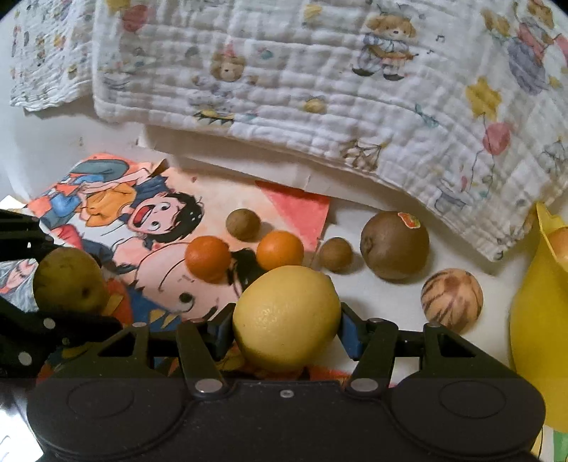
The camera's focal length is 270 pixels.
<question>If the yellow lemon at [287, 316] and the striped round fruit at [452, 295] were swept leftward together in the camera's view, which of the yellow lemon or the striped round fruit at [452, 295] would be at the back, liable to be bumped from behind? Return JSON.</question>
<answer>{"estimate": "the striped round fruit"}</answer>
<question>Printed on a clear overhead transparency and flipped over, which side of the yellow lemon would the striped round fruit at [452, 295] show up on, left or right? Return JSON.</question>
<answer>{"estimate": "left"}</answer>
